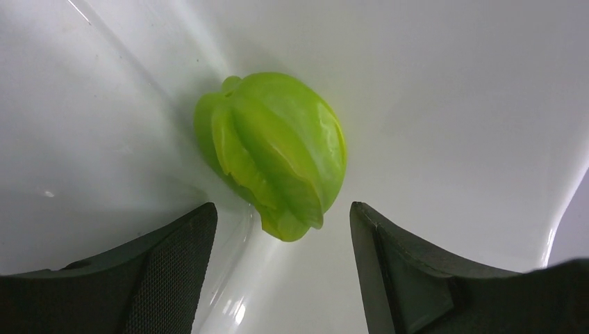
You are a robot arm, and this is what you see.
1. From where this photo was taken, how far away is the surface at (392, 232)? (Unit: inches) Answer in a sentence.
The depth of the surface at (392, 232) is 4.0in.
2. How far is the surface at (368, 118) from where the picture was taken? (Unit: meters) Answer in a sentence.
The estimated depth of the surface at (368, 118) from the camera is 0.145m.
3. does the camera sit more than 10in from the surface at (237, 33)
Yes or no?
no
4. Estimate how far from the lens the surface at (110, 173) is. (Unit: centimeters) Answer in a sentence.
From the viewpoint of this photo, the surface at (110, 173) is 10.9cm away.
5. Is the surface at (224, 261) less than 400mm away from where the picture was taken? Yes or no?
yes
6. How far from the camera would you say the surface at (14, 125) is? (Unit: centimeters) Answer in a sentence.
The estimated depth of the surface at (14, 125) from the camera is 8.7cm.
